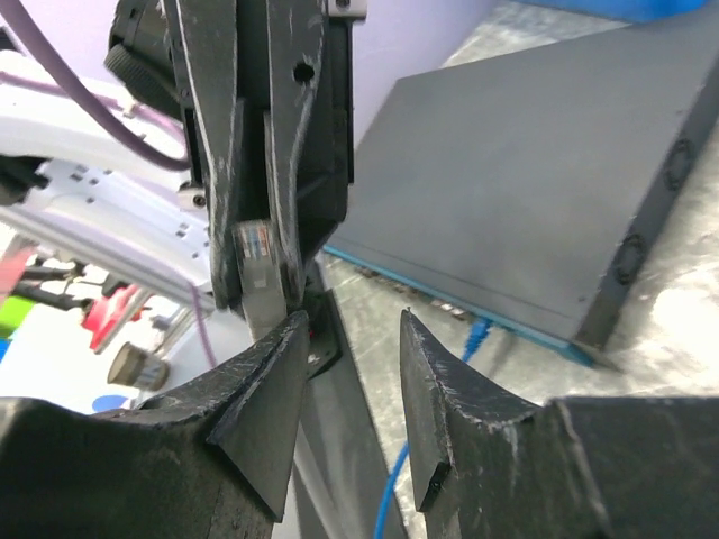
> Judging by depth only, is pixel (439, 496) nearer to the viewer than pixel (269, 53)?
Yes
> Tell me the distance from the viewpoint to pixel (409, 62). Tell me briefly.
Pixel (409, 62) sits about 72.6cm away.
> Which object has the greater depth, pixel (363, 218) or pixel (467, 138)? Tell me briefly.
pixel (363, 218)
